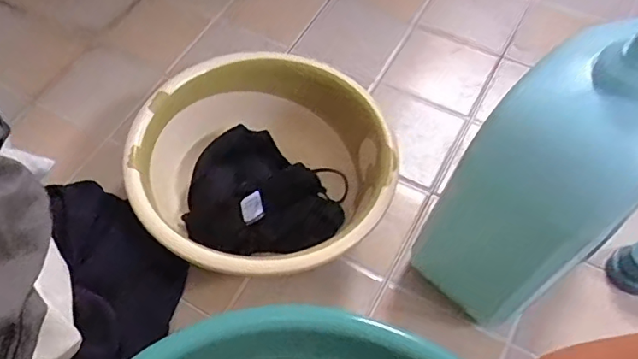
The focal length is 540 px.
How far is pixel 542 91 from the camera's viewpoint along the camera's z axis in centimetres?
47.0

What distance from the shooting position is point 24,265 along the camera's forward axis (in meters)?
0.36

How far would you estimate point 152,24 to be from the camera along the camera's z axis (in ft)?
3.22

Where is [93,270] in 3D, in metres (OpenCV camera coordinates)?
(-0.270, 0.109, 0.603)

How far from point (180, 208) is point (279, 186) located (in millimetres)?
132

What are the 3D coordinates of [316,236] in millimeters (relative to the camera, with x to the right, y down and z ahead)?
(-8, 72, 684)

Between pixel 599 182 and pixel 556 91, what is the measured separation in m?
0.08

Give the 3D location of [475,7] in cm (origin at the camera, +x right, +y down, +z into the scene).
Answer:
(23.9, -27.4, 92.7)

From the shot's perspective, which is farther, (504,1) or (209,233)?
(504,1)

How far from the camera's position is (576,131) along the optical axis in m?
0.46

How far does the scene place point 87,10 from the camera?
93.4 cm

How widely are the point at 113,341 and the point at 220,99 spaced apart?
13.37 inches

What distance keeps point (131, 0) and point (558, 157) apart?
0.79 meters

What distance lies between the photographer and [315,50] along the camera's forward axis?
903 mm

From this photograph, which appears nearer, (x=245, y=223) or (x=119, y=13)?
(x=245, y=223)

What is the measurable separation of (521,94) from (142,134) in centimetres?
41.0

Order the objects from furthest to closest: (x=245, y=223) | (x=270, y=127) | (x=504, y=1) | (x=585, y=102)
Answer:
(x=504, y=1) → (x=270, y=127) → (x=245, y=223) → (x=585, y=102)

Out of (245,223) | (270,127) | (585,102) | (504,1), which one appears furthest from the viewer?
(504,1)

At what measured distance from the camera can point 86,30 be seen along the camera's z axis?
93.2 cm

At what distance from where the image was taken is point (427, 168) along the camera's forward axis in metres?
0.80

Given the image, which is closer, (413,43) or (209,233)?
(209,233)

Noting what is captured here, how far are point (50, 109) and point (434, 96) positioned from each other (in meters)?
0.61

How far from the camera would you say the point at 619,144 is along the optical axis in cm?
46.3
